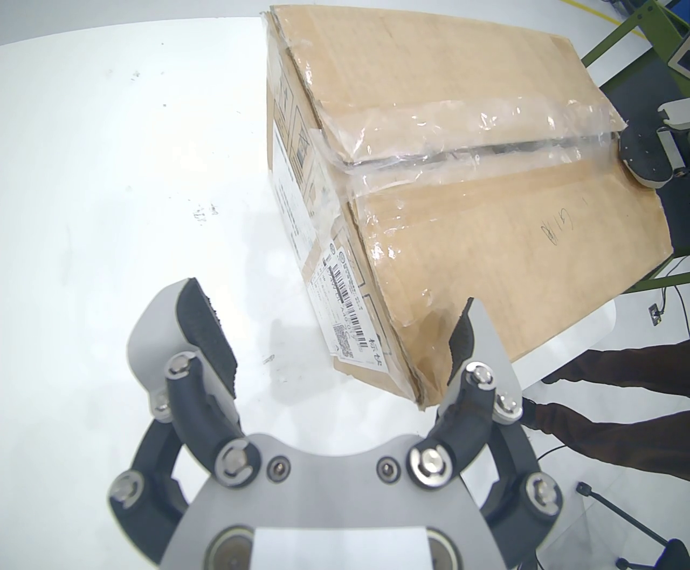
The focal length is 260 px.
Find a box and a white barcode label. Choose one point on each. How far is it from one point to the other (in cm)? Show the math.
Box: at (444, 161), depth ~ 14.5 cm
White barcode label: at (343, 317), depth ~ 18.6 cm
Offset across the image ~ 11.0 cm
Depth offset = 18.6 - 14.5 = 4.1 cm
Total distance = sqrt(offset across the image**2 + depth offset**2) = sqrt(11.0**2 + 4.1**2) = 11.7 cm
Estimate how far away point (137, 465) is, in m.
0.070
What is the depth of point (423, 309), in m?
0.129
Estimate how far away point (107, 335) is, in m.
0.226
